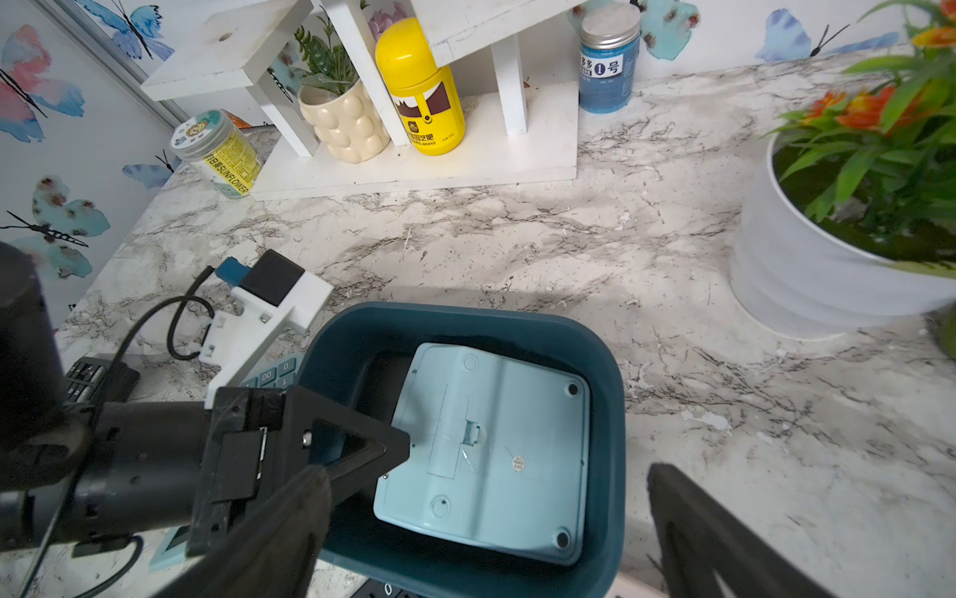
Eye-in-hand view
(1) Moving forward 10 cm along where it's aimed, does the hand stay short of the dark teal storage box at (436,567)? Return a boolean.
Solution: False
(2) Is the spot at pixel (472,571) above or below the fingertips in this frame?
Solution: Below
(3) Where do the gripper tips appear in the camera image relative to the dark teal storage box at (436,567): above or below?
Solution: Above
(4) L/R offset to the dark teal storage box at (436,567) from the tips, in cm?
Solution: 2.9 to the left
